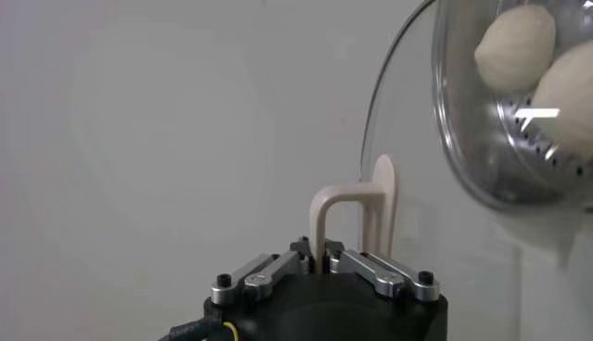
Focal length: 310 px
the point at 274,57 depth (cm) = 57.7
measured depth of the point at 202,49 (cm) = 59.3
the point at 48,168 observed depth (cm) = 66.5
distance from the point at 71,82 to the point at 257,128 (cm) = 41.3
